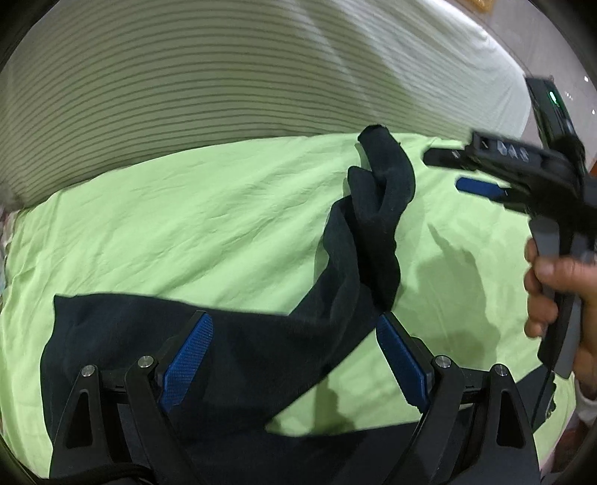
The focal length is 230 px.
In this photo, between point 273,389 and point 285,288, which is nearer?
point 273,389

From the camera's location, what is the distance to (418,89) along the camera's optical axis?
29.2 cm

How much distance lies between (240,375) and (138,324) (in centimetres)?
9.9

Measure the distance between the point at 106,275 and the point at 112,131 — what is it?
0.678 ft

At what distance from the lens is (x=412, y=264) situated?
244 mm

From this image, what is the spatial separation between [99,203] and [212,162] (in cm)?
15.6

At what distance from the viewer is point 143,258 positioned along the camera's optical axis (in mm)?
198

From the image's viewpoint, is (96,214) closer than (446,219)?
Yes

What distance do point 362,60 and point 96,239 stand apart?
1.357 ft

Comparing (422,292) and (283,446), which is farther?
(422,292)

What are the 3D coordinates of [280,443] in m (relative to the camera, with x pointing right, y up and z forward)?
(-0.011, -0.161, 0.141)

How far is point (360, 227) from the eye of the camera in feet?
0.680

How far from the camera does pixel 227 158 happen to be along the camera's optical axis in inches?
10.06

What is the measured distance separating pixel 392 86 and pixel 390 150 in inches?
6.09

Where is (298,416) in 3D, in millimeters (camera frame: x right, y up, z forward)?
(4, -144, 161)

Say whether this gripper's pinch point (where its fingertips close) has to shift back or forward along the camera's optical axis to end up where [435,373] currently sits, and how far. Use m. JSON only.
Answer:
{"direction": "back", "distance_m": 0.067}

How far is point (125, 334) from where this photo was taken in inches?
5.90

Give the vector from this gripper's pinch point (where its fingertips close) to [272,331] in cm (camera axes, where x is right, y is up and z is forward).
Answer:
(-1.6, -2.9, 4.0)

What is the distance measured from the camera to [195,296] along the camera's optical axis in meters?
0.195

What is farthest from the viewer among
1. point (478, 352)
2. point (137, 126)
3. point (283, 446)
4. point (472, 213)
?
point (472, 213)

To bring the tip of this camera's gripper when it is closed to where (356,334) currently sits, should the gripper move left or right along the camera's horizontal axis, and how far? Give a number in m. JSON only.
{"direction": "right", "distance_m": 0.059}

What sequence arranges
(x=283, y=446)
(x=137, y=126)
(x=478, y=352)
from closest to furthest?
(x=283, y=446)
(x=478, y=352)
(x=137, y=126)

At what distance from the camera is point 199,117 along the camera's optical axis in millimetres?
258

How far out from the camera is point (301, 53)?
0.211 metres

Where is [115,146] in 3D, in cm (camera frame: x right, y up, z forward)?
(-26.5, 15.3, 24.0)

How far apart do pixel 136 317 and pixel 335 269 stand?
184 mm

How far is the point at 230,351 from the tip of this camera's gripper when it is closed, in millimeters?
77
